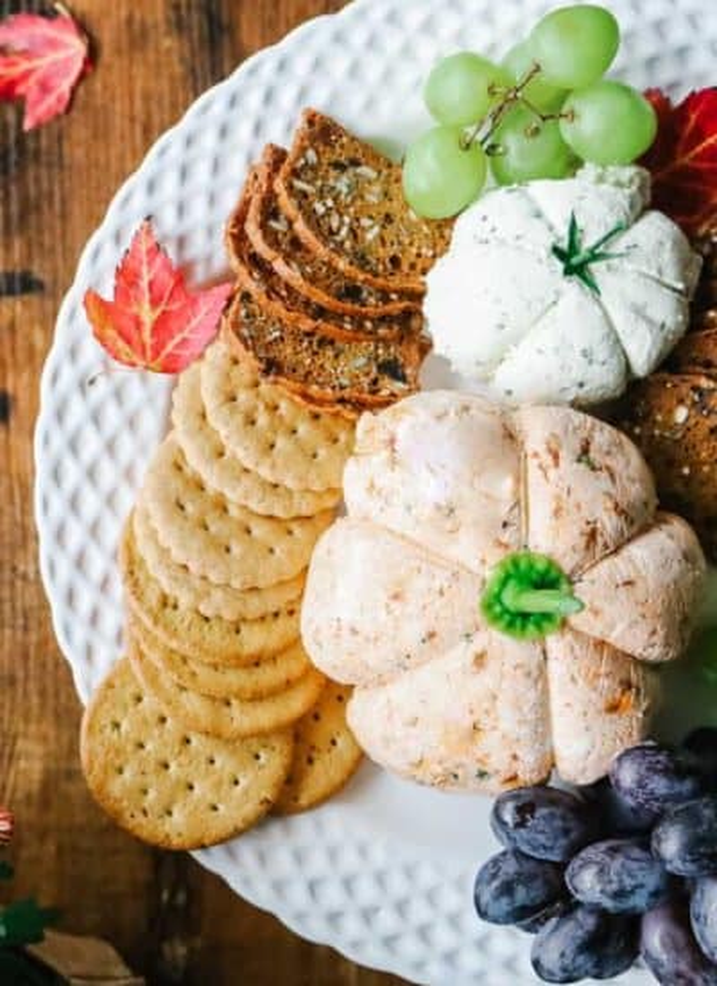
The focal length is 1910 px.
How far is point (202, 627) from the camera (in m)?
0.494
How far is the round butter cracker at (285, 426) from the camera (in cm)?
50.1
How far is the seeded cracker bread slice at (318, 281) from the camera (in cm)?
50.1
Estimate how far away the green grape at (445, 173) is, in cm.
48.0
